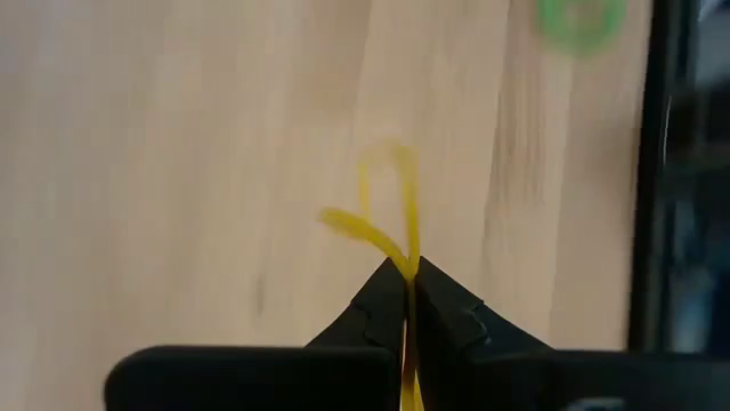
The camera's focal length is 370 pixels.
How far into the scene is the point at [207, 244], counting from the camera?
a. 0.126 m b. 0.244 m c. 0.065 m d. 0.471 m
b
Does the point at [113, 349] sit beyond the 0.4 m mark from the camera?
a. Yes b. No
b
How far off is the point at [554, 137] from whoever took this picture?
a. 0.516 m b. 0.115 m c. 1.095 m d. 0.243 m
d
